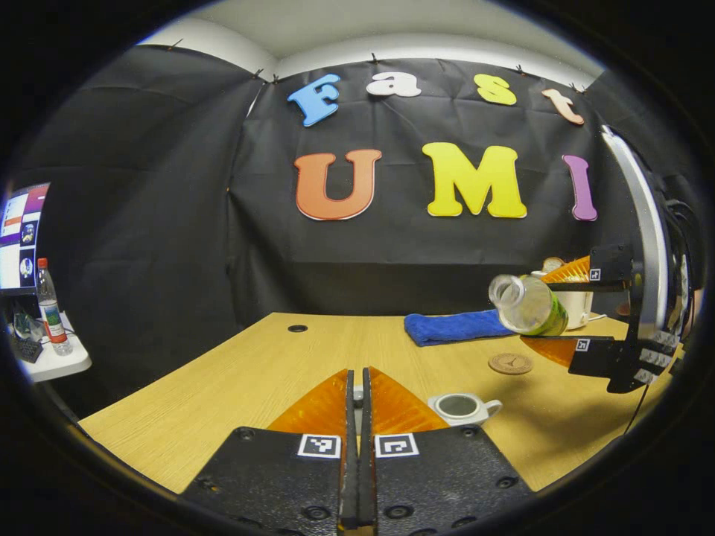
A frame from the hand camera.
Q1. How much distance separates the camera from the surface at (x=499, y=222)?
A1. The surface at (x=499, y=222) sits about 0.637 metres away.

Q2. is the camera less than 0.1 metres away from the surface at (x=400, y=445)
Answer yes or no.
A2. yes

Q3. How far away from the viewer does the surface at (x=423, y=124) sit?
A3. Estimated at 0.688 metres.

